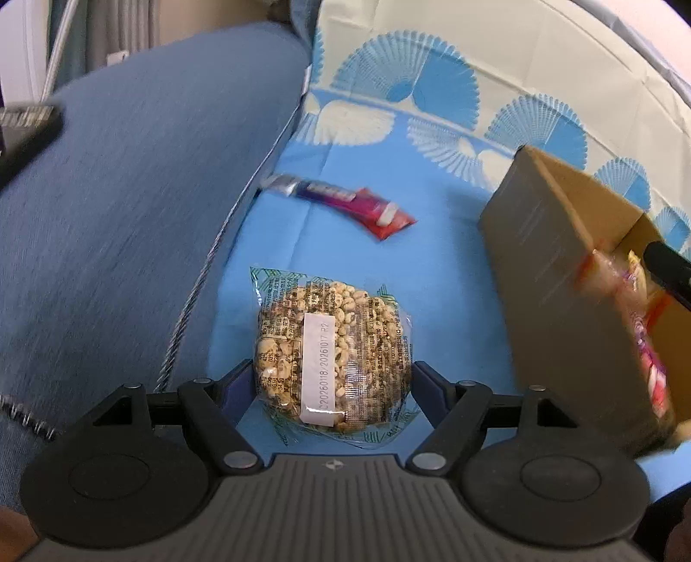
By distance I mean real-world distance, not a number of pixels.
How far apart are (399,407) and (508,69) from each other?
0.63m

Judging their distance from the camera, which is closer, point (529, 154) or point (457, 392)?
point (457, 392)

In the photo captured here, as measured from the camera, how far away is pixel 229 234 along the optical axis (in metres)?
0.28

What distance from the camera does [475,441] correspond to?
0.232 feet

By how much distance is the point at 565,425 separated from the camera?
66 mm

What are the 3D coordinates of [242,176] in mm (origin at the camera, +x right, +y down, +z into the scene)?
(-91, -107, 287)

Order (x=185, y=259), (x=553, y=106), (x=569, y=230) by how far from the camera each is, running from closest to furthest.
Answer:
1. (x=185, y=259)
2. (x=569, y=230)
3. (x=553, y=106)

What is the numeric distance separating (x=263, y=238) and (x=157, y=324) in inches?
6.83

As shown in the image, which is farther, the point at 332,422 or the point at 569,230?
the point at 569,230

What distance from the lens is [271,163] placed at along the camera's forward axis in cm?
39.1

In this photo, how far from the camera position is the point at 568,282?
0.707 feet

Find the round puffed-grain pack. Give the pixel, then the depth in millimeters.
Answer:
(333,350), 143 millimeters

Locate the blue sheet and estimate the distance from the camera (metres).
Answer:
[445,277], 0.329 metres

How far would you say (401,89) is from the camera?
1.631 ft

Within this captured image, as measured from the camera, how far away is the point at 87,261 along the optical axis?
0.351ft

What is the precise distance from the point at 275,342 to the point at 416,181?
375mm

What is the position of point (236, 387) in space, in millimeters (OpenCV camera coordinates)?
(-39, 37, 114)

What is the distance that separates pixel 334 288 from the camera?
0.16 metres

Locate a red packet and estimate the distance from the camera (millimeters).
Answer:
(341, 203), 350 millimeters

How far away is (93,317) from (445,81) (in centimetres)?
61.6
